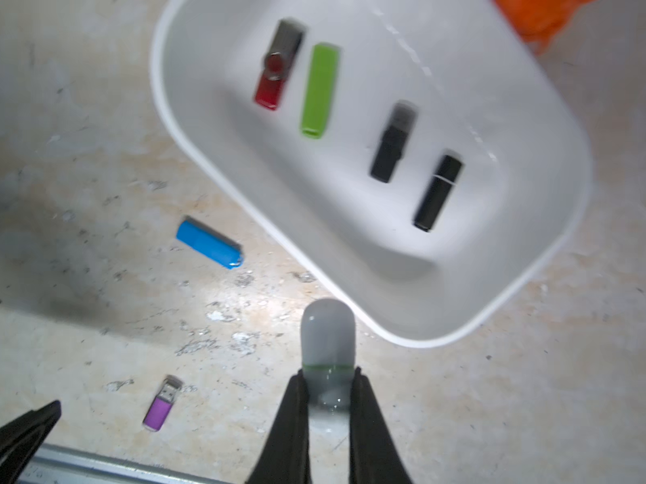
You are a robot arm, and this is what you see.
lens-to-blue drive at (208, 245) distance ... 22 cm.
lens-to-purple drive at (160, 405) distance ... 25 cm.
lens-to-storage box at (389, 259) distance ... 23 cm.
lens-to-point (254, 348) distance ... 25 cm.
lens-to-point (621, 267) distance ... 24 cm.
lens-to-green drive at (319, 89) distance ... 19 cm.
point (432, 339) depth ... 18 cm.
